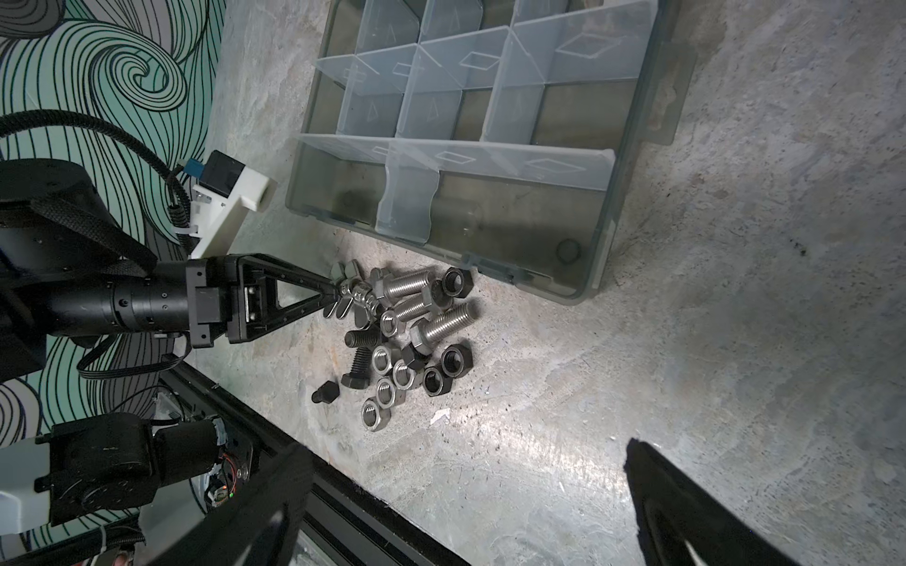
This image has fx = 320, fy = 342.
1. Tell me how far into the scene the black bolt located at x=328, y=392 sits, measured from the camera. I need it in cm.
30.9
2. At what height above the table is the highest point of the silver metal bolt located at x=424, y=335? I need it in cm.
2.4
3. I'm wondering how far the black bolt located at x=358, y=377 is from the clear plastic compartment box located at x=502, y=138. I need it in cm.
21.6
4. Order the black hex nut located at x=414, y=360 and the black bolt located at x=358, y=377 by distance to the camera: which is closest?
black hex nut
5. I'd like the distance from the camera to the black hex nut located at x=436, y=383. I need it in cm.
24.8
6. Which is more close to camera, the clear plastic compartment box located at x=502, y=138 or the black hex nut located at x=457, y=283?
clear plastic compartment box
